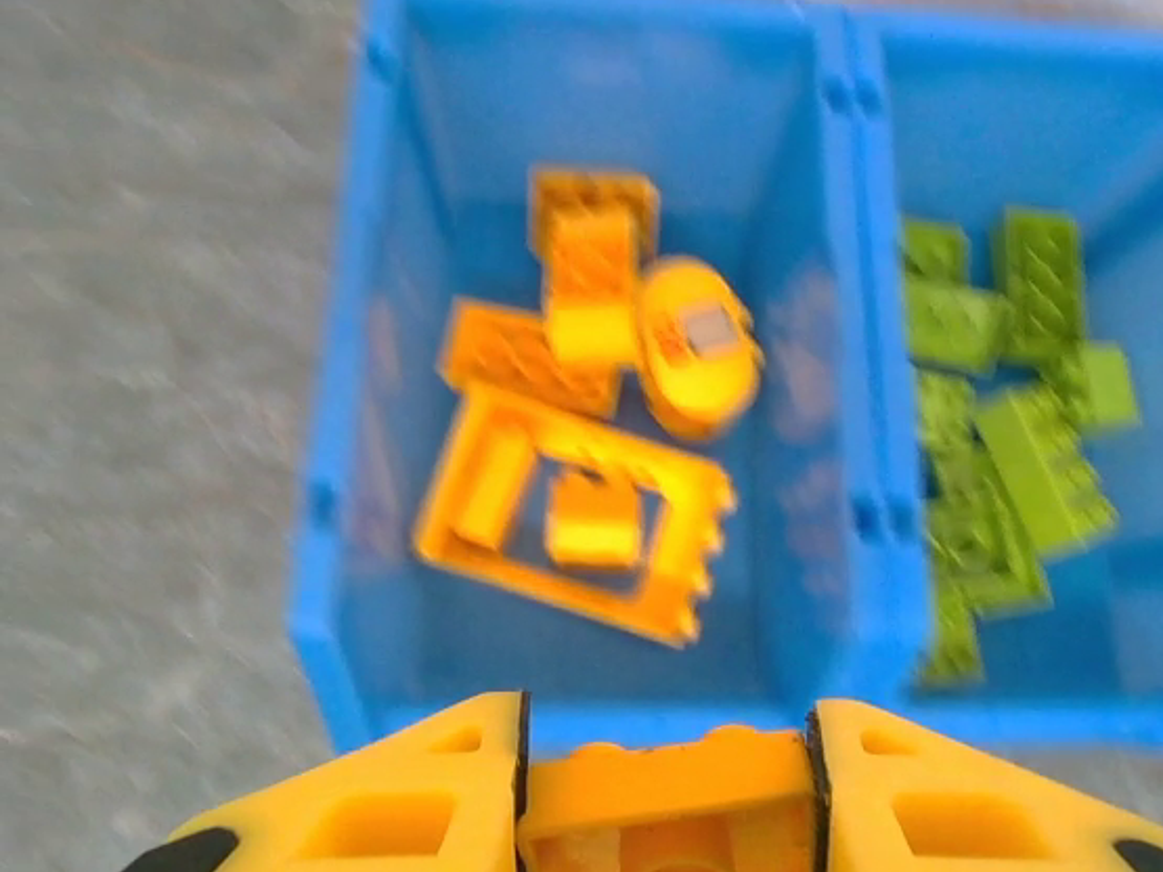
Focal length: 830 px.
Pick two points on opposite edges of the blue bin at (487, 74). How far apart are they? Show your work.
Physical size: about 15.0 cm
Edges: (326, 357), (871, 363)
Apparent size = sqrt((871 - 326)^2 + (363 - 357)^2) = 545 px
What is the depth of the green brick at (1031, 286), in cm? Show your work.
Physical size: about 3.5 cm
Edges: (999, 288), (1082, 284)
Apparent size = sqrt((1082 - 999)^2 + (288 - 284)^2) = 83 px
Distance from the camera = focal length * physical size / apparent size = 830 * 3.5 / 83 = 35.0 cm
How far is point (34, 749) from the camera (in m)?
0.283
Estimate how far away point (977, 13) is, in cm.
39.3
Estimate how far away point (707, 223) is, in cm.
35.9
